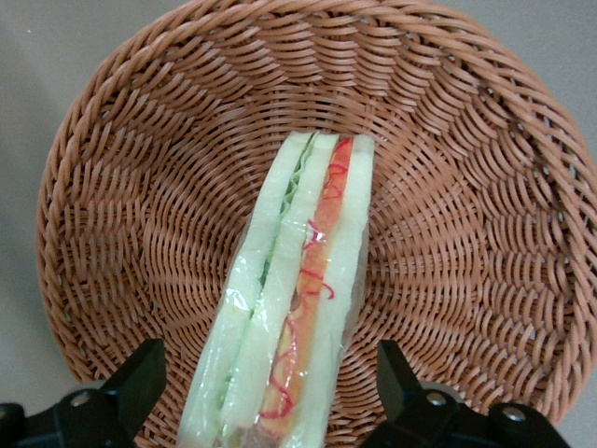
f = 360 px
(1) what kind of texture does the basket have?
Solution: a woven wicker texture
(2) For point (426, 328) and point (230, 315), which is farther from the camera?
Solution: Point (426, 328), I'd say.
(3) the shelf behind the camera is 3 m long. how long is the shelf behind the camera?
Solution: 3 m
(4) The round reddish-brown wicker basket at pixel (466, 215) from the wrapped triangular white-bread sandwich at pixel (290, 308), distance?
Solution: The distance is about 124 millimetres.
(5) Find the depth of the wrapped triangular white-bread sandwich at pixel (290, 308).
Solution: Close to 136 millimetres.
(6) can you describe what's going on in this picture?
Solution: a sandwich in clear wrapping lies in a round brown wicker basket on a plain grey surface. it has pale bread with green and orange-red fillings. two black gripper fingers poke in from the bottom of the view.
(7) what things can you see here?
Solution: a wrapped sandwich, a wicker basket, black gripper fingers, a grey surface
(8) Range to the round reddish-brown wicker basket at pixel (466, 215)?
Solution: I'd say 203 millimetres.
